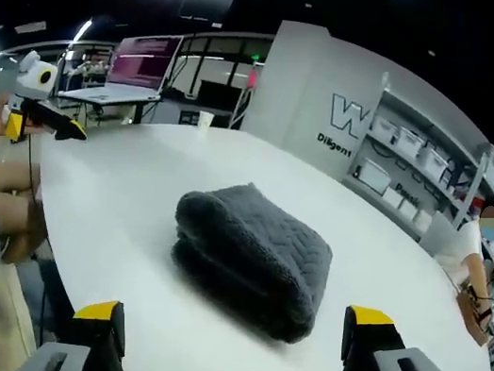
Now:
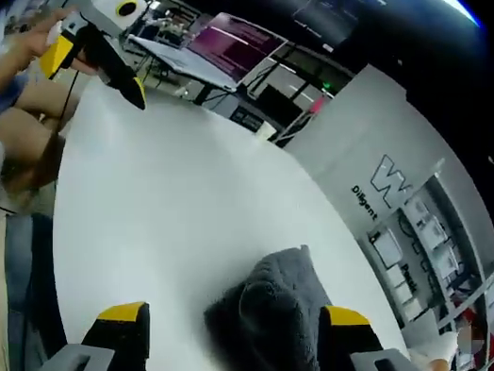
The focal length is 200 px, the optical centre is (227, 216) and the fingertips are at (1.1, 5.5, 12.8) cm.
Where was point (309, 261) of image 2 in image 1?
[257, 191]
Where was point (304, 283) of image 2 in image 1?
[248, 203]
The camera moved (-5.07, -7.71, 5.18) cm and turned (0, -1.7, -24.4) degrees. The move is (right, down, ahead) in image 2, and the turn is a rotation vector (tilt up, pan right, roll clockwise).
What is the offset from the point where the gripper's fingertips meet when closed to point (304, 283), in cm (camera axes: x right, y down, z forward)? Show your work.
In image 1: (248, 203)
Lens distortion: too large to triangulate
Depth by eye: about 22.2 cm
Right of the camera: about 9.4 cm
Down from the camera: about 8.3 cm
Offset = (right, down, depth) - fingertips = (9.4, 8.3, 22.2) - (1.1, 5.5, 12.8) = (8.3, 2.8, 9.4) cm
If I closed now, would that point be between the fingertips? no
